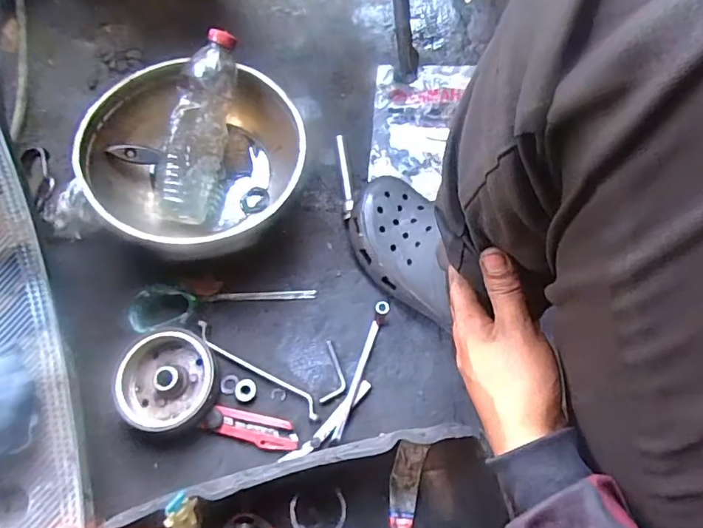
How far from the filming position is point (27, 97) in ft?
2.236

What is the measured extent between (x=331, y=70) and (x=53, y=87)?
380 mm

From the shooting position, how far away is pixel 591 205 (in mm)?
220

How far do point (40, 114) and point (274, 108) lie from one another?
0.319 metres

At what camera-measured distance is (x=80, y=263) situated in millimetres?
611

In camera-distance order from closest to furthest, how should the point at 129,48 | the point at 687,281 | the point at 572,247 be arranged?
1. the point at 687,281
2. the point at 572,247
3. the point at 129,48

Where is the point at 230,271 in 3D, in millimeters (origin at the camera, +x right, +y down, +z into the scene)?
(-148, 10, 629)

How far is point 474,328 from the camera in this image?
35.6 centimetres

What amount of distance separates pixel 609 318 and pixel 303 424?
42.5 cm

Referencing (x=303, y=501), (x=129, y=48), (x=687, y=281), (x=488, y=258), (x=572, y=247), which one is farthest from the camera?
(x=129, y=48)

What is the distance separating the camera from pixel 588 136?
20.4cm

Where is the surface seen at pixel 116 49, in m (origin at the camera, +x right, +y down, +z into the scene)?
(-0.332, -0.303, 0.725)

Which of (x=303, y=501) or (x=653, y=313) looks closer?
(x=653, y=313)

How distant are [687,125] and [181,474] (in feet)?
1.918

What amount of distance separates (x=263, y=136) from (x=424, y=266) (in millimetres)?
265

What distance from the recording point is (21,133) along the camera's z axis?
670 mm

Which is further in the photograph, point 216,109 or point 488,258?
point 216,109

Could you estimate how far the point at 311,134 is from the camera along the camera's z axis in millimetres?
708

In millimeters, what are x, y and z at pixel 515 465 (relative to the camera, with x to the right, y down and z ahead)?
(96, 118, 302)

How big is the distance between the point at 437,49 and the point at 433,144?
156 mm

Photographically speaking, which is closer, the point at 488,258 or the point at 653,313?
the point at 653,313

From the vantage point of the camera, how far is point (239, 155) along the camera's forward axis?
2.166 ft

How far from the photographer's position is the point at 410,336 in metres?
0.626
